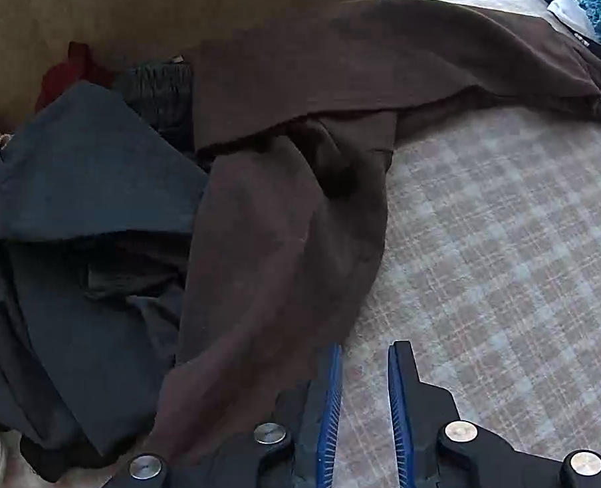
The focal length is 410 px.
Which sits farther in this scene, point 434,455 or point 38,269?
point 38,269

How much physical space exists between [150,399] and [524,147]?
1.358ft

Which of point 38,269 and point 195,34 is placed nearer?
point 38,269

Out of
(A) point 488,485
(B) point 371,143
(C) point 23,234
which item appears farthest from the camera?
(B) point 371,143

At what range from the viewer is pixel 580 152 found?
1.212 feet

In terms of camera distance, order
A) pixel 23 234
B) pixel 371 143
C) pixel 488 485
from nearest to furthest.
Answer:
1. pixel 488 485
2. pixel 23 234
3. pixel 371 143

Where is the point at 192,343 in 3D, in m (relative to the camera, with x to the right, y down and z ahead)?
(-0.070, 0.062, 0.249)

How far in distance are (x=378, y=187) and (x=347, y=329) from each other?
11.0cm

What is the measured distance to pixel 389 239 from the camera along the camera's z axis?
34.0 centimetres

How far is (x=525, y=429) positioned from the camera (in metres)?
0.26

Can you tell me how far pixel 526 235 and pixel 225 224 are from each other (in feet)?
0.86

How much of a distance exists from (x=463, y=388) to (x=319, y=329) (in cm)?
12.4

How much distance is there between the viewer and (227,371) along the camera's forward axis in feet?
0.78

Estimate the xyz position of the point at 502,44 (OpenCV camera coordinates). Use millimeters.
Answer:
(198, -207, 343)

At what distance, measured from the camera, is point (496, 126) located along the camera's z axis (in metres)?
0.39

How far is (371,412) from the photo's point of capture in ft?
0.92

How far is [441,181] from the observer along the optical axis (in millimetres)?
362

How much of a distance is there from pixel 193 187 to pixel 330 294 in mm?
123

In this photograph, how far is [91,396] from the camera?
24.2 centimetres

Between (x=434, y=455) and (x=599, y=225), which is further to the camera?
(x=599, y=225)

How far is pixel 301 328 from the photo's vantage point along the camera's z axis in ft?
0.87

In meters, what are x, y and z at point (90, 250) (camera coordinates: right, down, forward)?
(-0.150, 0.005, 0.264)

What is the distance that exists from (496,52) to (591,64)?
14.2 centimetres
